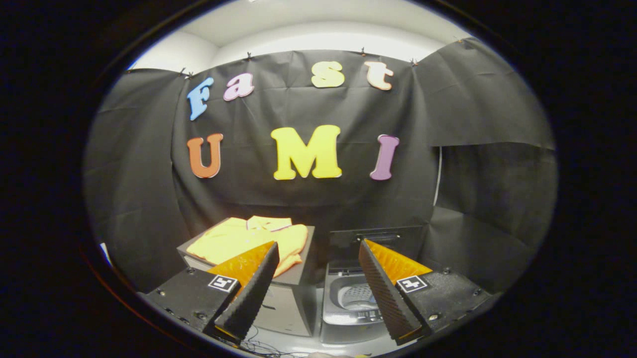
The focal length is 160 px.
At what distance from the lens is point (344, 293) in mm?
474

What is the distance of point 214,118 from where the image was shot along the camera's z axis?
0.769 metres

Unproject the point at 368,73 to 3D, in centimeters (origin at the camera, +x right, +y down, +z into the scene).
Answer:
(27.6, -75.3, 72.4)

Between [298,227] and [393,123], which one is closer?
[298,227]

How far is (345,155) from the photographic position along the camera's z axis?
826mm

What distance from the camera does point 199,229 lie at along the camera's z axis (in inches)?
35.27

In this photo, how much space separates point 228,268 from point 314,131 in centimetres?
78.7

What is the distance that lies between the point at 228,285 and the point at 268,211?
0.879m

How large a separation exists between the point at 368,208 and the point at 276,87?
3.201ft

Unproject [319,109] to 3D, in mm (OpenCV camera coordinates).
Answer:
(-17, -435, 765)

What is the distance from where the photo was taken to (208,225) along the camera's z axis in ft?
2.941

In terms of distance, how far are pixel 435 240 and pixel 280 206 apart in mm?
972

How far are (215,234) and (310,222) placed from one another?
590 mm

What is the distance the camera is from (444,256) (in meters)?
0.623

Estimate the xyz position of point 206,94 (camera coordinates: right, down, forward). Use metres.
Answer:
(-0.820, -0.705, 0.719)

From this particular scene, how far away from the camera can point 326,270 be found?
55.1cm

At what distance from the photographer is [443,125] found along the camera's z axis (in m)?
0.632

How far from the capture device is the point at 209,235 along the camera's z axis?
1.274ft

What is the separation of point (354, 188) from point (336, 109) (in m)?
0.503

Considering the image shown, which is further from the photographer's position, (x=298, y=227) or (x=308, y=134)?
(x=308, y=134)

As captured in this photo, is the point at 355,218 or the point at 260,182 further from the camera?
the point at 355,218
